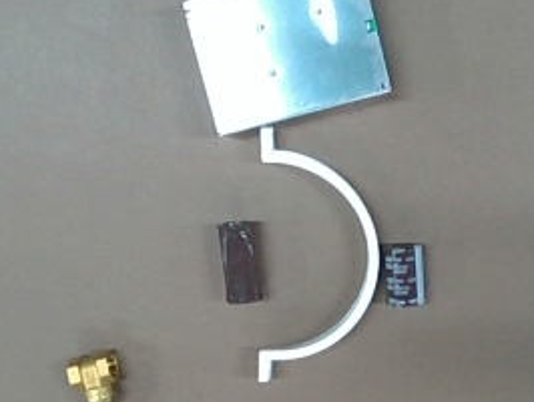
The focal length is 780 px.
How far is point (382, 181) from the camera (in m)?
0.61
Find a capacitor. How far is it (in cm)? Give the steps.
Location: (404, 274)
Edge pixels: (404, 244), (404, 306)
Span in the image = 306 - 244 = 62 px
True span ≈ 4.9 cm
Depth = focal length * true span / span in the image = 780 * 4.9 / 62 = 61.6 cm
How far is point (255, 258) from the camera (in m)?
0.62
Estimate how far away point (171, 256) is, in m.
0.62
